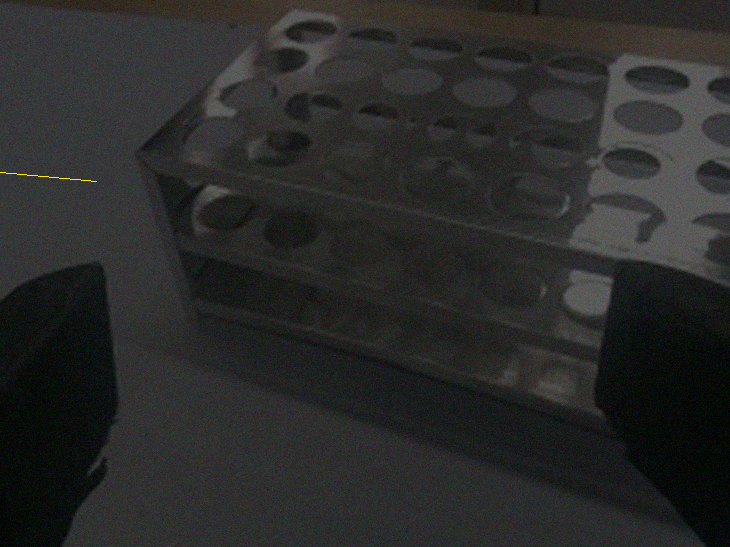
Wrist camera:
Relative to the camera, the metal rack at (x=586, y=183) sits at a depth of 17.9 centimeters.
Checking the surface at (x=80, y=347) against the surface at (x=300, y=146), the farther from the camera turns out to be the surface at (x=300, y=146).
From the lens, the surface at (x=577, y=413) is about 20.0 centimeters away.
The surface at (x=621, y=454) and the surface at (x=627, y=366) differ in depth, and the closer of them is the surface at (x=627, y=366).
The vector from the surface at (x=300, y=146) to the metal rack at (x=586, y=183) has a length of 7.8 centimeters.
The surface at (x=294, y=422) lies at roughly 21.5 centimeters from the camera.
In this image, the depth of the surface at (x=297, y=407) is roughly 21.9 centimeters.
